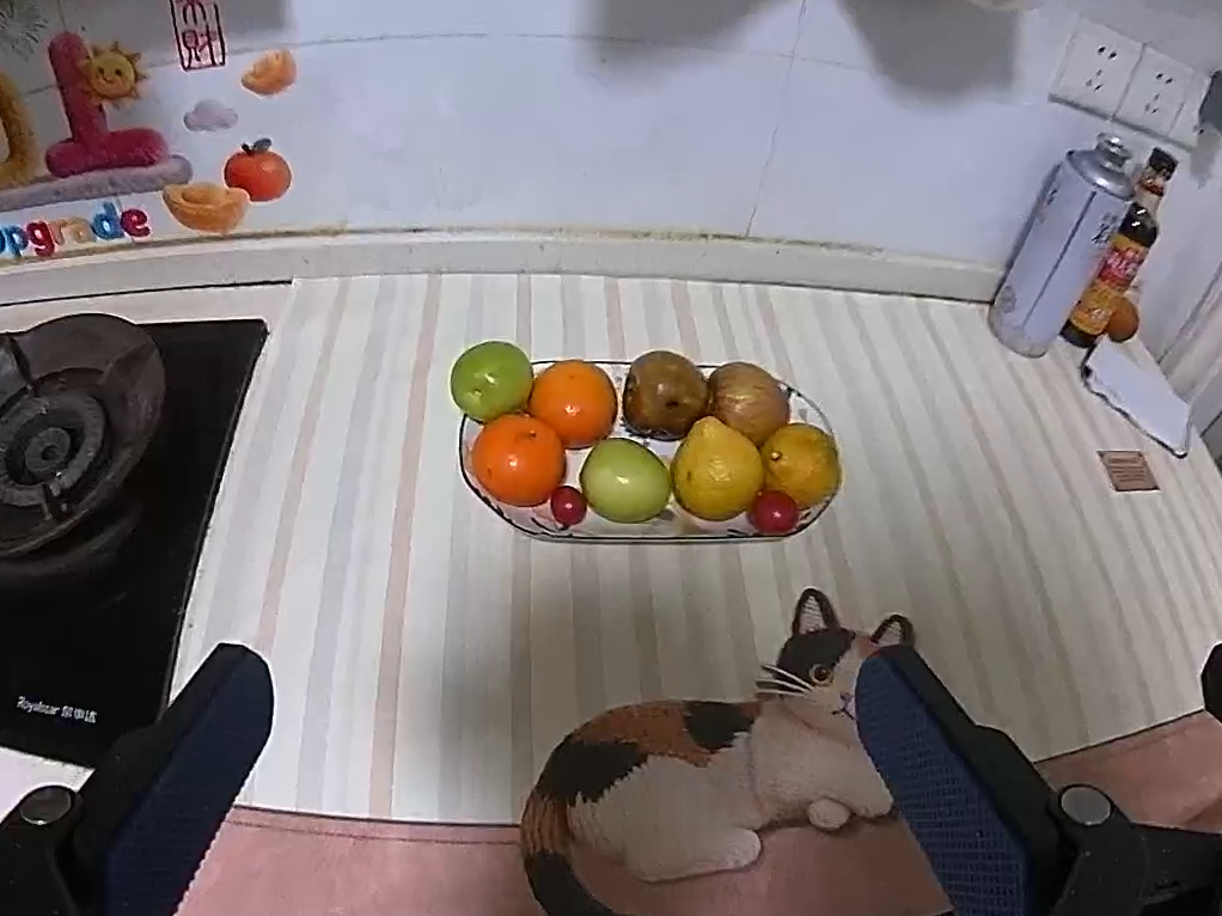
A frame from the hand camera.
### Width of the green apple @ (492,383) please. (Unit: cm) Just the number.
5.8

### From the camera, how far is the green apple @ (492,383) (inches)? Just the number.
19.4

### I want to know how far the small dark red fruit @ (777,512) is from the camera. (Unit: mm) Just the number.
467

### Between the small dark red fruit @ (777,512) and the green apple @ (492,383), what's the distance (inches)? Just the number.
8.2

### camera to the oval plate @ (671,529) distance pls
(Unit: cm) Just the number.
49.3

